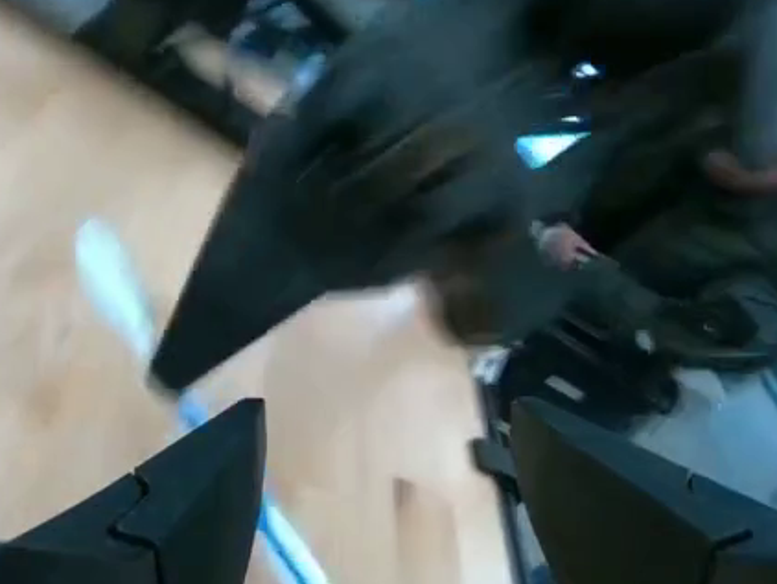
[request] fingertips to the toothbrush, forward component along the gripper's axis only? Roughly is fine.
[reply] 9 inches
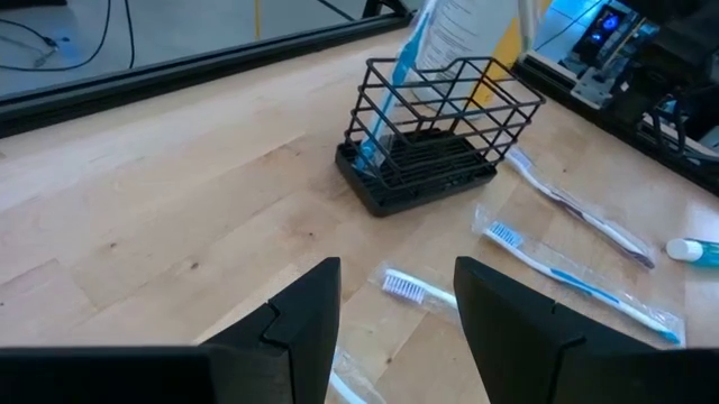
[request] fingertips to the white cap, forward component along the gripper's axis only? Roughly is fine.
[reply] 10 inches
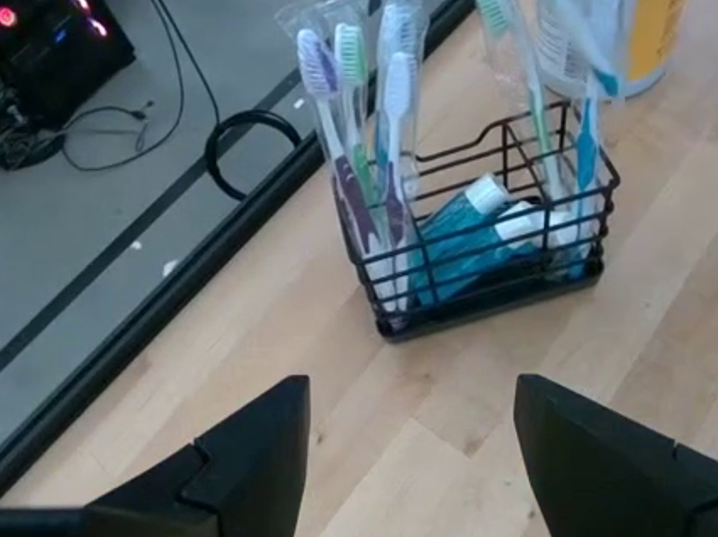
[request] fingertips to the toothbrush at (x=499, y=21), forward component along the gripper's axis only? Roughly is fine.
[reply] 9 inches
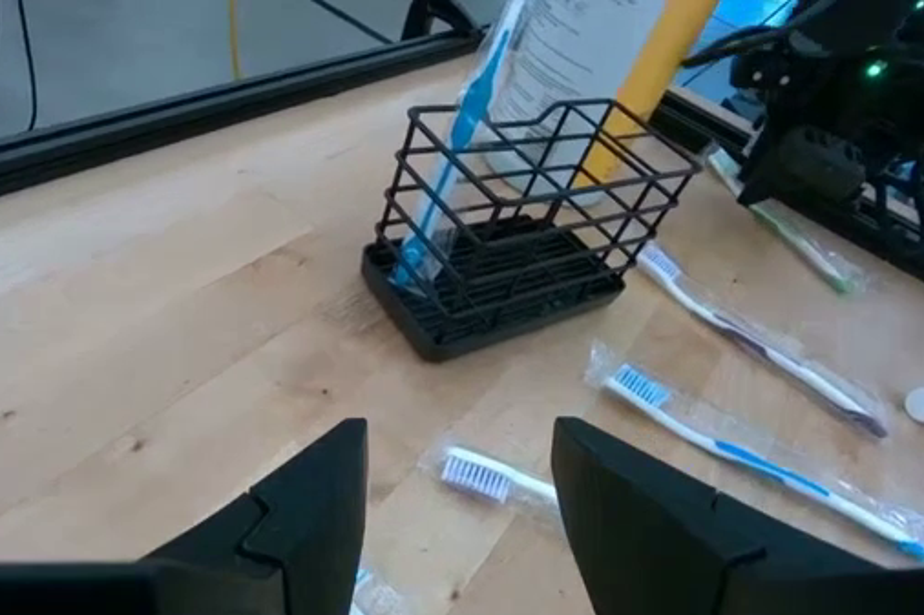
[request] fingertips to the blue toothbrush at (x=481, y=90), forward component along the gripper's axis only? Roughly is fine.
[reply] 8 inches
